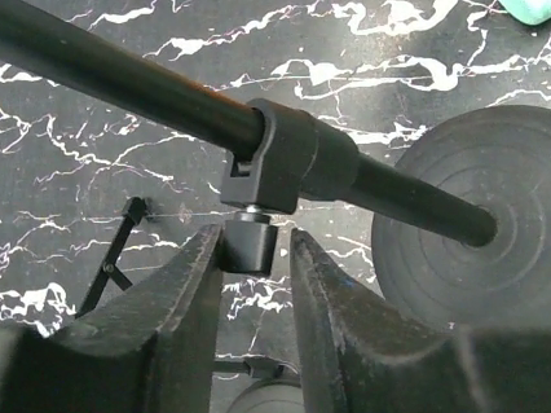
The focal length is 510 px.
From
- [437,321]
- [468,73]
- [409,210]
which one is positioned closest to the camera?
[409,210]

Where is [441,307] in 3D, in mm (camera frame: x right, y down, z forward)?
(71, 43, 221)

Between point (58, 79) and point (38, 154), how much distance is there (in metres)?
0.372

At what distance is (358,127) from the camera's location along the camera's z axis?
324mm

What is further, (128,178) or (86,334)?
(128,178)

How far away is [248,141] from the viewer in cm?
12.5

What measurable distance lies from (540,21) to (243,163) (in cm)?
21.5

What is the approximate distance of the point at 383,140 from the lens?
1.043 ft

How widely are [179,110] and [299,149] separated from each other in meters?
0.034

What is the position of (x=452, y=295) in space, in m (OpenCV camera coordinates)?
(0.075, 0.038, 0.218)

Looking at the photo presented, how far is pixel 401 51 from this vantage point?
313 millimetres

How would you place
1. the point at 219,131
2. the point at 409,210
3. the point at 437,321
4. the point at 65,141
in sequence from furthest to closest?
the point at 65,141
the point at 437,321
the point at 409,210
the point at 219,131

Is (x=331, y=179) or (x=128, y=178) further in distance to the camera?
(x=128, y=178)

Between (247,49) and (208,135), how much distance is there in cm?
25.2

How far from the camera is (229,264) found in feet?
0.438

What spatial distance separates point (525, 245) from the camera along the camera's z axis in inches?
8.00

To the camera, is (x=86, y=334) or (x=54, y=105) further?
(x=54, y=105)

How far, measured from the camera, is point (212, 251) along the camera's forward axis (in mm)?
122

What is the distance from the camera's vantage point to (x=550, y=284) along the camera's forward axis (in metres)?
0.196

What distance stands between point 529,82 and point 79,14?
1.145 feet

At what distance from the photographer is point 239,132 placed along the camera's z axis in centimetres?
12.3

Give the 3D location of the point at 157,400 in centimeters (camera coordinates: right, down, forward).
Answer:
(-1.5, 2.4, 6.3)

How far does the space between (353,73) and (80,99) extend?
23.1 cm
